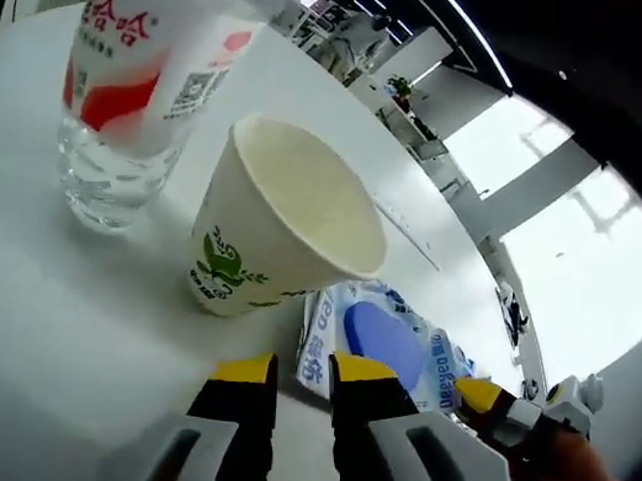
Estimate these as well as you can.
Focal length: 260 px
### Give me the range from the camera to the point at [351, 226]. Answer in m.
approximately 0.115 meters

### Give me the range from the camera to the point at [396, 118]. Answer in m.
approximately 3.012 meters

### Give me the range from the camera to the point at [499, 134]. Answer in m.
approximately 3.106 meters

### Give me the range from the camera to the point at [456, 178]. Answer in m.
approximately 2.961 meters

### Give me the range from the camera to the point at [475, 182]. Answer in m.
approximately 3.111 meters

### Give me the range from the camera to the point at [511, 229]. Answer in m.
approximately 2.314 meters

